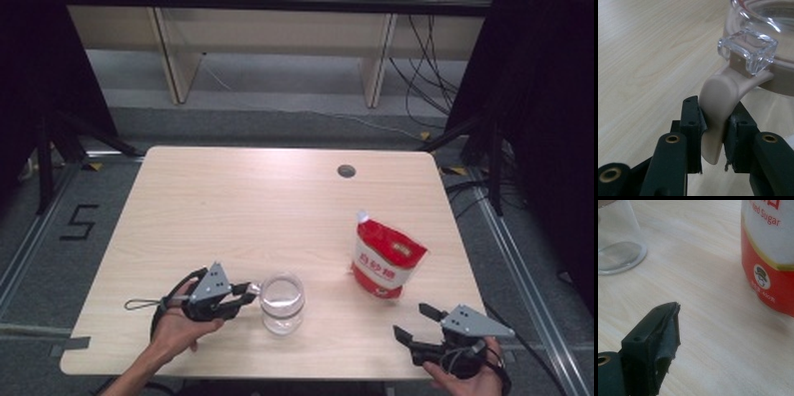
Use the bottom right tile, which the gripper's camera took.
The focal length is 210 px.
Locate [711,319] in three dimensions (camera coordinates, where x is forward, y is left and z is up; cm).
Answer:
(19.4, -1.5, -2.0)

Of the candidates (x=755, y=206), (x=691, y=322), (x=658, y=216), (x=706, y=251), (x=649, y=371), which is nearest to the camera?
(x=649, y=371)

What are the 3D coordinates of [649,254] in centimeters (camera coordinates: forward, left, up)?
(28.4, 6.0, 5.7)

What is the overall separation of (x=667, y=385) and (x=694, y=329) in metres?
0.051

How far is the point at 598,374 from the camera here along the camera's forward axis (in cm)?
6.2

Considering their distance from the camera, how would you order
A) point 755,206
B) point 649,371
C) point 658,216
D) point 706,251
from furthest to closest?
point 658,216, point 706,251, point 755,206, point 649,371

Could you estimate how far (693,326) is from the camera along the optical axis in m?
0.191

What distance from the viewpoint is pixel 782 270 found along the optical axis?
0.140 m

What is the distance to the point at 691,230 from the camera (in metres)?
0.312

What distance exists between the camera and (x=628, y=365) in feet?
0.230

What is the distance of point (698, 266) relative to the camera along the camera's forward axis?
25.1 cm

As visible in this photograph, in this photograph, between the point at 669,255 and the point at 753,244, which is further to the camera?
the point at 669,255

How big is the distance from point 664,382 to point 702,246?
182mm

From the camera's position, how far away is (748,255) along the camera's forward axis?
0.172 m

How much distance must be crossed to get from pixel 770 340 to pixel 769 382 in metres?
0.036

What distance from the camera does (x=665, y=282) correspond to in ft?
0.790

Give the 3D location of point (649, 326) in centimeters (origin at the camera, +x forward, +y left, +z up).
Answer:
(7.9, 1.7, -1.0)

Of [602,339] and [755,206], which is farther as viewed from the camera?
[602,339]

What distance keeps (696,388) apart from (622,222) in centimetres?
17.5

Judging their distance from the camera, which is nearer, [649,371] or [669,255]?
[649,371]

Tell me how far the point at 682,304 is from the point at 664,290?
3.1cm

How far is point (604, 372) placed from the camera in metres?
0.062

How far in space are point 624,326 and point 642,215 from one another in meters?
0.235
